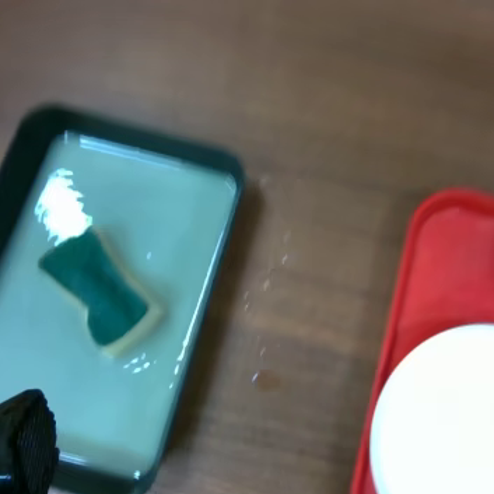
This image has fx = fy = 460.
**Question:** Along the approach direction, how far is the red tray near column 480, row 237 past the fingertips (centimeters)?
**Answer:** 29.2 centimeters.

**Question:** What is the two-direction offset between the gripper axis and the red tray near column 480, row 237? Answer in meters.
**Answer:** Right by 0.175 meters, down by 0.089 meters.

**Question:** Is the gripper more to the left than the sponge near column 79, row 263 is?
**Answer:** No.

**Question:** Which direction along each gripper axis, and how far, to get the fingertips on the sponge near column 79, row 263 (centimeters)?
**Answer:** Left by 15.2 centimeters, down by 8.5 centimeters, forward by 23.3 centimeters.

